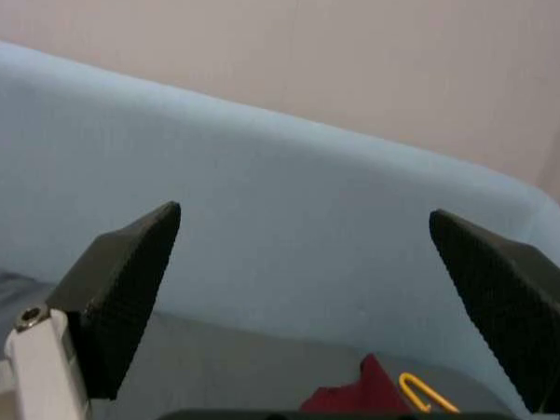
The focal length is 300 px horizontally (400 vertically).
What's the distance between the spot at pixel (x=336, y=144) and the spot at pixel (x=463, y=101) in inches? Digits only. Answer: 15.2
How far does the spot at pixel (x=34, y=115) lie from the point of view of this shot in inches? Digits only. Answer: 24.5
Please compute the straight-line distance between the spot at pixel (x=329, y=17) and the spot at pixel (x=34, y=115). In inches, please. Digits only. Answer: 26.4
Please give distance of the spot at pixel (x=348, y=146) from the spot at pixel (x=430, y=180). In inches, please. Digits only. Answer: 7.6
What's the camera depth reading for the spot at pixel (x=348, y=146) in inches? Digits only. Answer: 26.3
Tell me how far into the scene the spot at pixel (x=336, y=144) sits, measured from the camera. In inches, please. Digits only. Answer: 26.2
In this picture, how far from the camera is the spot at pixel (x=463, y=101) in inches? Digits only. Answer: 31.0
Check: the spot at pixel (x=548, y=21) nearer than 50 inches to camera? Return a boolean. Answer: true
